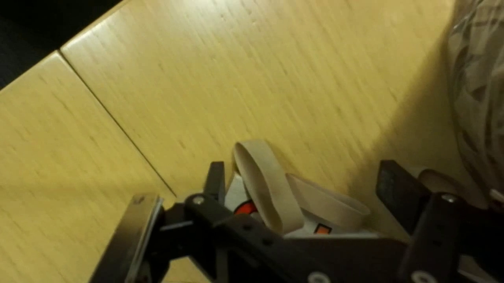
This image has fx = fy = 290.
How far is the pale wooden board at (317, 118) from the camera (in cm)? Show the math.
Actual size ≈ 19.6 cm
Edges: (116, 118), (450, 118)
Apparent size = 450 − 116 = 334 px
Depth = focal length × actual size ÷ apparent size = 290 × 19.6 ÷ 334 = 17.0 cm
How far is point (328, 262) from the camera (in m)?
0.080
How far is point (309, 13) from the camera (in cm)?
15.8
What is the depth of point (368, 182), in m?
0.178
